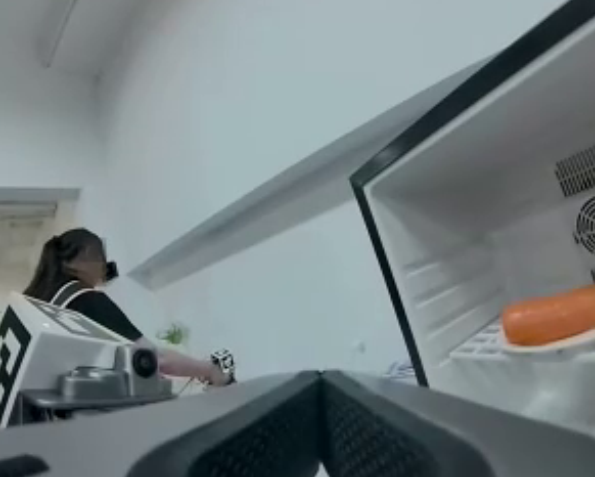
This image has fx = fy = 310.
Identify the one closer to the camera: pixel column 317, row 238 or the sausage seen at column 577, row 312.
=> the sausage seen at column 577, row 312
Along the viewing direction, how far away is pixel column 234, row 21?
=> roughly 1140 millimeters
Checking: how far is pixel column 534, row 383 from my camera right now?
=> roughly 393 millimeters
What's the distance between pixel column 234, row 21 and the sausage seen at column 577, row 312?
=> roughly 1452 millimeters
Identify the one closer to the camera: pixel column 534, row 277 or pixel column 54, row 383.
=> pixel column 54, row 383
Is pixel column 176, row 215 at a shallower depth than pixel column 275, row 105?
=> no
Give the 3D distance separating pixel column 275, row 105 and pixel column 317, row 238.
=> roughly 498 millimeters
